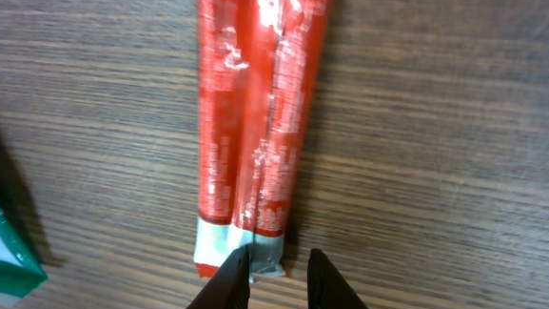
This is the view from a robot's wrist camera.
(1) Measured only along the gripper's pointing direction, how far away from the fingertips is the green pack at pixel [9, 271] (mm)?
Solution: ~35 mm
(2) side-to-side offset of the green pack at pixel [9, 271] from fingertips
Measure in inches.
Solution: Left 5.0 in
